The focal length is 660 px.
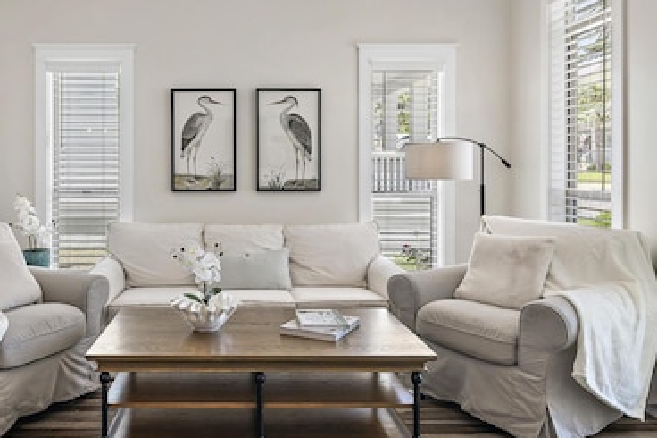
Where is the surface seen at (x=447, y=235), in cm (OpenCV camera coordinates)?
(89, 11, 499)

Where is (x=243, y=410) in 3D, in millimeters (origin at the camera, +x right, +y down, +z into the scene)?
(-396, 884, 3165)

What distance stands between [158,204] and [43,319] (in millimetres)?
1675

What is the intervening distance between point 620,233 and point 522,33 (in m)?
1.94

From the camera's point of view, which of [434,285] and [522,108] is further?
[522,108]

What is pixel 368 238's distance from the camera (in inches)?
183

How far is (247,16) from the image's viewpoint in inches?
188

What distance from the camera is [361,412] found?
3.15m

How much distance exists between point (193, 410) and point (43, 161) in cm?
254

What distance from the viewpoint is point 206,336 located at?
299cm

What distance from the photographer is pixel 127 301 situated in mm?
4019

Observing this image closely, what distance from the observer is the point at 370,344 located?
2.88 meters

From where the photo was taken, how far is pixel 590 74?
3.91 metres

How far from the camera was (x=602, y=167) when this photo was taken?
385 centimetres

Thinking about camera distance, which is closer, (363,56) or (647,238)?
(647,238)

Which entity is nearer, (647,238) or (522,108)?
(647,238)

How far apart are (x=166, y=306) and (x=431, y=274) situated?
154 centimetres

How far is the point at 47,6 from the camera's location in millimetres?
4704

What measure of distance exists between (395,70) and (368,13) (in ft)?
1.55

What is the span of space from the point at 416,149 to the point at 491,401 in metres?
1.60

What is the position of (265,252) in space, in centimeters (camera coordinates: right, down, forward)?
(-42, 22, 443)
